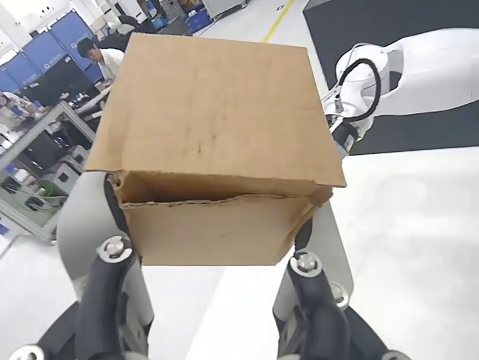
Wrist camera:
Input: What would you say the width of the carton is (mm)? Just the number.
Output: 85
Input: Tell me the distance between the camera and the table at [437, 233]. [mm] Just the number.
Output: 530
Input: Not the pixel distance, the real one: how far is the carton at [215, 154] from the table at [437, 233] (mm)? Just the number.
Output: 618
